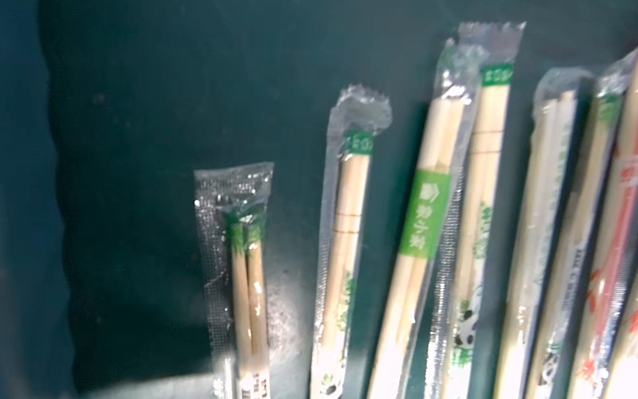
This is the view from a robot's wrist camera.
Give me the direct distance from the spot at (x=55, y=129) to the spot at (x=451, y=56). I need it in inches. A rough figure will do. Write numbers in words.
four inches
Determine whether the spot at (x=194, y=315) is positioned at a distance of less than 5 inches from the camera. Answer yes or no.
yes
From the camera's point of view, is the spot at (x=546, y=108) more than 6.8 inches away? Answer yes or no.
no
